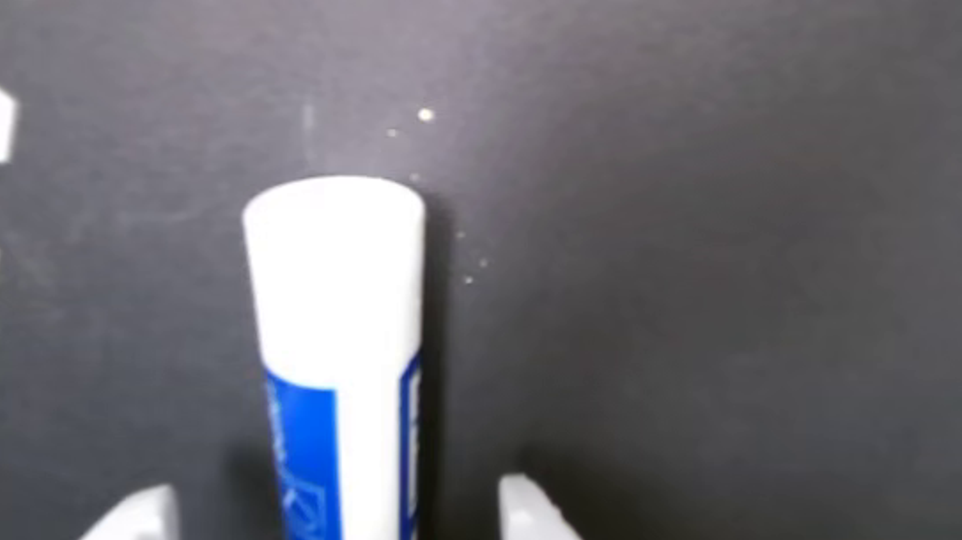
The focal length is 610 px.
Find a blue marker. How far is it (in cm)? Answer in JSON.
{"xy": [335, 385], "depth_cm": 6.4}
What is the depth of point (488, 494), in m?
0.090
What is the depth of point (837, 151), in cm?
6.8
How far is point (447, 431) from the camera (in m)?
0.086
